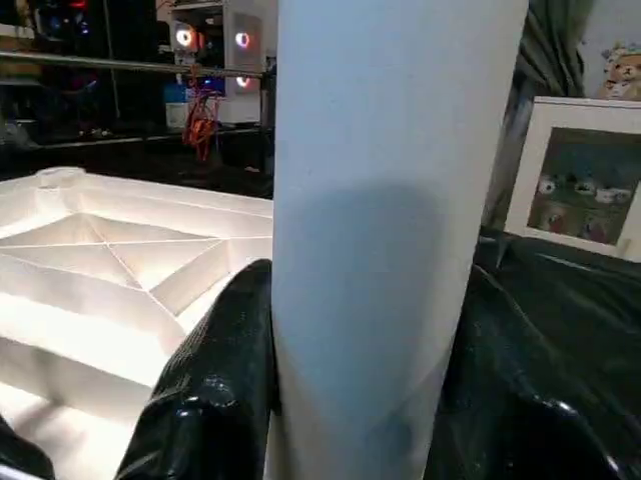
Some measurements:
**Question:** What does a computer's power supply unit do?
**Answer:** It converts mains electricity into the lower DC voltages that the computer's parts need.

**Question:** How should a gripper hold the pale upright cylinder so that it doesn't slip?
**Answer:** Firmly and evenly from both sides.

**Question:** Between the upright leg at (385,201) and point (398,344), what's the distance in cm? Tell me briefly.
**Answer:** Best guess: 2.7 cm.

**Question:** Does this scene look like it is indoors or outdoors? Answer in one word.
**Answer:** Indoors

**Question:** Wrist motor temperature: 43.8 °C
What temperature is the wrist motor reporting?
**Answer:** 43.8 °C

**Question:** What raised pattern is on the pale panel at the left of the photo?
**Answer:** It has raised ribs that cross each other diagonally.

